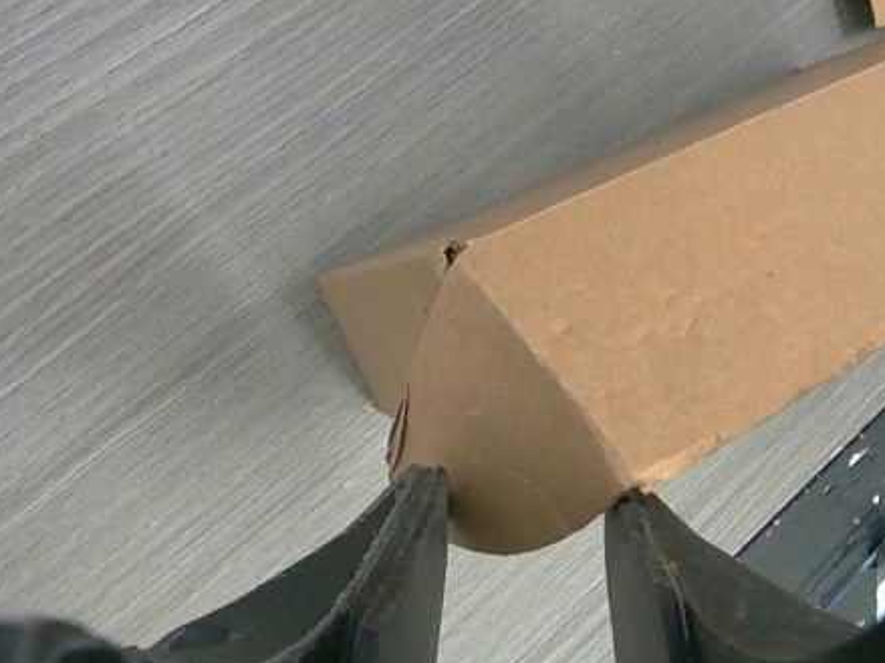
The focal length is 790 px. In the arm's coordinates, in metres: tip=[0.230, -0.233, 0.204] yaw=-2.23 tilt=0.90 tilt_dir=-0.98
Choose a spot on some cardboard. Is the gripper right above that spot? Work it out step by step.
Cardboard: pixel (642, 307)
Where the gripper would land: (524, 484)
Error right in the image: about 0.018 m
Error up in the image: about 0.033 m
Image right, in the arm's axes = (cos(yaw), sin(yaw)) = (cos(-2.23), sin(-2.23)) = (-0.612, -0.790)
Image up, in the arm's axes = (-sin(yaw), cos(yaw)) = (0.790, -0.612)
Move = error right * image right + error up * image up = 0.018 * (-0.612, -0.790) + 0.033 * (0.790, -0.612) = (0.015, -0.034) m
Target = tip + move = (0.230, -0.233) + (0.015, -0.034) = (0.245, -0.267) m
Length of the move = sqrt(0.015^2 + (-0.034)^2) = 0.037 m
Lined up (within 0.02 m)? 0.037 >= 0.02, so no
